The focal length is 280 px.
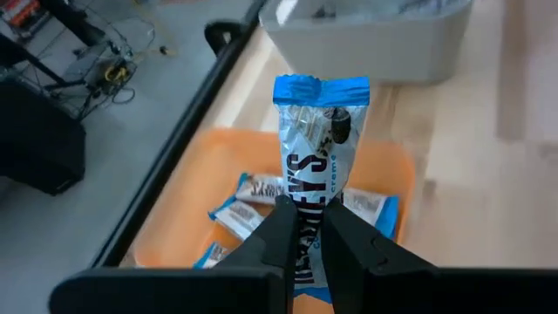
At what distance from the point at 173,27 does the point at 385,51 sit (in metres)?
2.867

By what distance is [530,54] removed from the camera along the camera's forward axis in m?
0.245

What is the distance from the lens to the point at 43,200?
2.003 m

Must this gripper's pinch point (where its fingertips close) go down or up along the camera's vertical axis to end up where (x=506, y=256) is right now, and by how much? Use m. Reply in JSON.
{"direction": "down", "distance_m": 0.044}

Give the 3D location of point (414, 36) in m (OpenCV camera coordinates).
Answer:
(0.106, -0.098, 0.223)

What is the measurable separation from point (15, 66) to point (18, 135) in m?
1.600

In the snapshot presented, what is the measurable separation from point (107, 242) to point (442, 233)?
1.053 ft

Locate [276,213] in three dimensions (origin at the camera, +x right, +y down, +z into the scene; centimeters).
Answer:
(-0.1, 1.7, 9.0)

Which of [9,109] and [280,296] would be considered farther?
[9,109]

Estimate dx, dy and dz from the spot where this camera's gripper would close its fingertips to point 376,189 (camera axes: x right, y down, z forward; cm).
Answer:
(6.6, 0.5, 11.6)

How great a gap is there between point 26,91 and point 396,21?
262.0 centimetres

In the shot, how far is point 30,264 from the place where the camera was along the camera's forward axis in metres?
1.695

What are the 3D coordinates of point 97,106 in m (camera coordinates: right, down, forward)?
(-1.595, -0.456, 2.424)

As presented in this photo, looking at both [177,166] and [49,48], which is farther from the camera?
[49,48]

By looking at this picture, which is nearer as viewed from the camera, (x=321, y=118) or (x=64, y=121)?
(x=321, y=118)

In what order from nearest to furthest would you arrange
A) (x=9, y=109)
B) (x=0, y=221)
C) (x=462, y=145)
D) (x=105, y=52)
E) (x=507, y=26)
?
(x=462, y=145), (x=507, y=26), (x=9, y=109), (x=0, y=221), (x=105, y=52)

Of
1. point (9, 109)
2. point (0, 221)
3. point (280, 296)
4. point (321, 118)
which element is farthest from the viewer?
point (0, 221)

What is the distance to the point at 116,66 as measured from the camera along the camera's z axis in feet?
8.624

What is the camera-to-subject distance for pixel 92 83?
2.592 m

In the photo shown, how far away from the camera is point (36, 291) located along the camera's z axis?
5.103 ft

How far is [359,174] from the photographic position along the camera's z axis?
0.229 metres

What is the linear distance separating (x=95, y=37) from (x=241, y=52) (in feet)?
11.023

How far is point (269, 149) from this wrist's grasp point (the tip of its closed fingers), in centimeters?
13.8

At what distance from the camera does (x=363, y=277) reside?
62 mm

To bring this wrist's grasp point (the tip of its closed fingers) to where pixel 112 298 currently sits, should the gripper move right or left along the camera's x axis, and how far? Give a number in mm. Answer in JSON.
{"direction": "left", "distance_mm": 32}

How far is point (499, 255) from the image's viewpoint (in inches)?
7.18

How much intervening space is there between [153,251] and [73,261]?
1.795 metres
